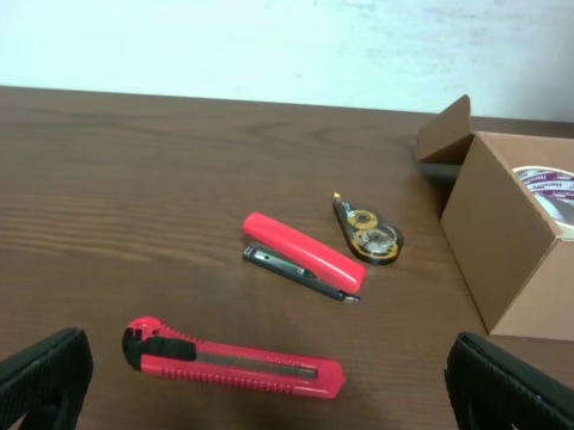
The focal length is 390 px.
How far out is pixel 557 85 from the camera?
1.922ft

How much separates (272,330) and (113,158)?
289 mm

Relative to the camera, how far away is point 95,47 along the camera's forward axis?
1.775 feet

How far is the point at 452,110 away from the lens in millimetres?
397

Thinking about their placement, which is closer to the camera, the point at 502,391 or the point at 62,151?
the point at 502,391

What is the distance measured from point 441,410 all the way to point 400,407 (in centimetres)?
2.6

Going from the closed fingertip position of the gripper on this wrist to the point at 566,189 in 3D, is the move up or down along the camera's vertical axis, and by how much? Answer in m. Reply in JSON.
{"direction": "up", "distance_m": 0.056}

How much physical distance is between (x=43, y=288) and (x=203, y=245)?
12.9 cm

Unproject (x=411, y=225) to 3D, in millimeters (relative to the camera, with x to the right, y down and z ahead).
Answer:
(122, 10, 388)

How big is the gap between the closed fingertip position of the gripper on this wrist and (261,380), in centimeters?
16.0

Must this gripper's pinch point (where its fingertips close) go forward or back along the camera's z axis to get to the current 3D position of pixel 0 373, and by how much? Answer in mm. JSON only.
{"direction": "back", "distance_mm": 28}

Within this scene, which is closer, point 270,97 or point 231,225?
point 231,225

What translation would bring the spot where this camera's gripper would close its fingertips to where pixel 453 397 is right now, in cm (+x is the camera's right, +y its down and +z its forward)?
(4.6, 1.0, 0.0)

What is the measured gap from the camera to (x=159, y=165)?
43.4 centimetres

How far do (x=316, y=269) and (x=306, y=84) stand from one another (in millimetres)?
371

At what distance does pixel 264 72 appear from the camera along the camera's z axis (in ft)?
1.862

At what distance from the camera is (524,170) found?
34.8 cm

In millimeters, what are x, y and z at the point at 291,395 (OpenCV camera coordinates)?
(2, 113, 242)

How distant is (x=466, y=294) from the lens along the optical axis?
323 mm

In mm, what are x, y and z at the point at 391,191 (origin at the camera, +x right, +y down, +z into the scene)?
(114, -26, 431)

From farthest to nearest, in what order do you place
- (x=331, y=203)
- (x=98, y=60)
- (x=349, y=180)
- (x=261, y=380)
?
(x=98, y=60), (x=349, y=180), (x=331, y=203), (x=261, y=380)

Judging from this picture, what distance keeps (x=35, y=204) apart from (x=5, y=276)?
94 mm

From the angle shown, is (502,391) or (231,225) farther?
(231,225)

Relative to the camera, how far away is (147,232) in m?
0.347

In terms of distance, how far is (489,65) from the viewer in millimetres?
566

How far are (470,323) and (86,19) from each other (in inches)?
23.09

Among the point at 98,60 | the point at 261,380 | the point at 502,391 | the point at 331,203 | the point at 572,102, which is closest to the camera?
the point at 502,391
